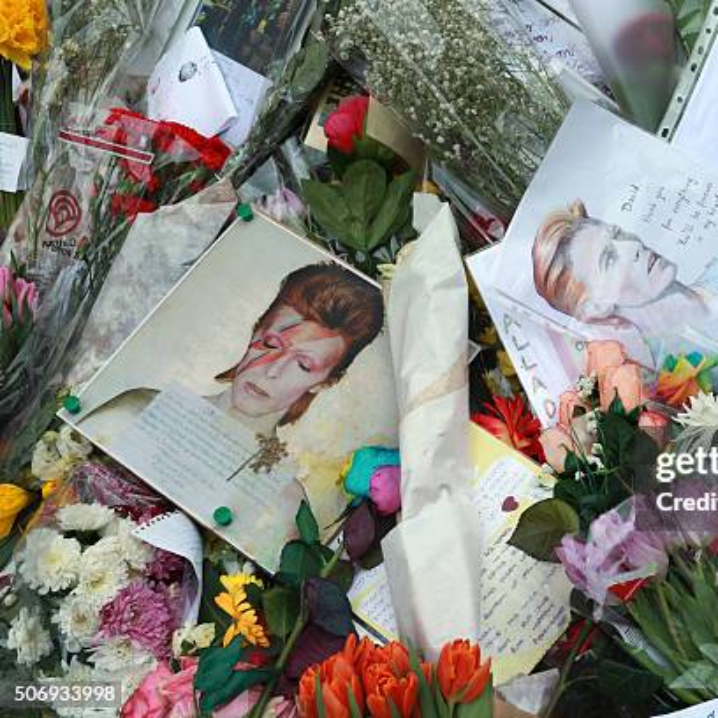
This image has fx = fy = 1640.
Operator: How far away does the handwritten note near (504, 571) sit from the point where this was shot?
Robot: 1.32 meters
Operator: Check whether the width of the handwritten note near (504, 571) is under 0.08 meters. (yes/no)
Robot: no
